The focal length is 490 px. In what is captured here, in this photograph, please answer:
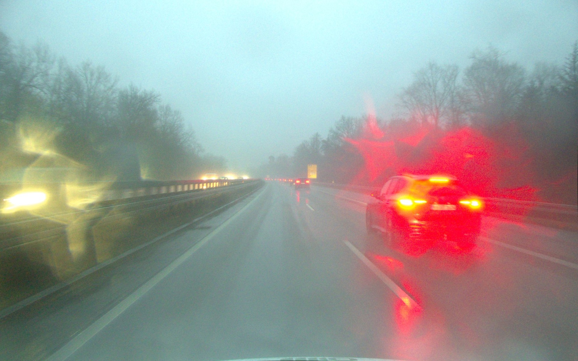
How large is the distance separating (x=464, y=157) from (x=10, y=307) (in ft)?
24.3

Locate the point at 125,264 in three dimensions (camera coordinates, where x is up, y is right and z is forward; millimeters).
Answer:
(-1481, -3001, 8662)

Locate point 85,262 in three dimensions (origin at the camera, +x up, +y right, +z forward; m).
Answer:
(-1.29, -3.33, 7.78)

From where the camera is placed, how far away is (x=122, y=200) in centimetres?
1223

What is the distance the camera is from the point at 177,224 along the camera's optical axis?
1424cm

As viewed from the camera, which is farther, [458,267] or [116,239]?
[116,239]

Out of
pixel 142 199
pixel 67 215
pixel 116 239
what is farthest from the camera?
pixel 142 199

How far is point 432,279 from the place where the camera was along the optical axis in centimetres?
770

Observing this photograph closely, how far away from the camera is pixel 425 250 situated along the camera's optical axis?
29.2 feet

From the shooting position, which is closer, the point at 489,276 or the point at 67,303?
the point at 67,303

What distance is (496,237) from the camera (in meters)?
8.91

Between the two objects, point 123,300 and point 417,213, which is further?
point 417,213

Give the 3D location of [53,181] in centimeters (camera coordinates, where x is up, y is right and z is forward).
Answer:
(-7, -405, 819)

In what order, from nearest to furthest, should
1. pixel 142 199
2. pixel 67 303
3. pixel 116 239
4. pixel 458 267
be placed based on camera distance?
pixel 67 303 < pixel 458 267 < pixel 116 239 < pixel 142 199

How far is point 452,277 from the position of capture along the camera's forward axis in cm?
835

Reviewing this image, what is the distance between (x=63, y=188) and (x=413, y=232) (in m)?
6.26

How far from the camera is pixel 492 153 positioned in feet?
29.0

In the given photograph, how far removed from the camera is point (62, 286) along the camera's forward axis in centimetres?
647

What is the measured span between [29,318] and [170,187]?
12463mm

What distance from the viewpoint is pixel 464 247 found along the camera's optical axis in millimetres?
8878

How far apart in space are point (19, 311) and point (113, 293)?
1.30 meters

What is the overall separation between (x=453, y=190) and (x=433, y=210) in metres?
0.51

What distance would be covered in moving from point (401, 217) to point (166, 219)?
27.7 feet
